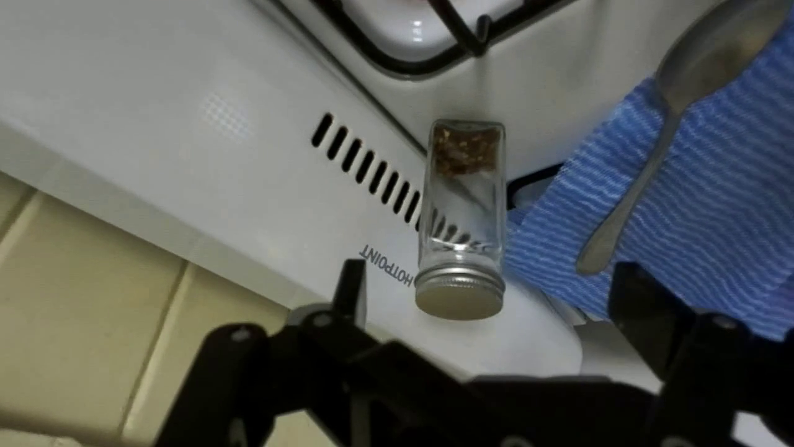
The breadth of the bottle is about 4.1 cm.
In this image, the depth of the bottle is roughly 20.2 cm.
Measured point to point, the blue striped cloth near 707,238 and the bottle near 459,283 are 16.0 cm apart.
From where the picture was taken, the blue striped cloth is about 25.9 cm away.
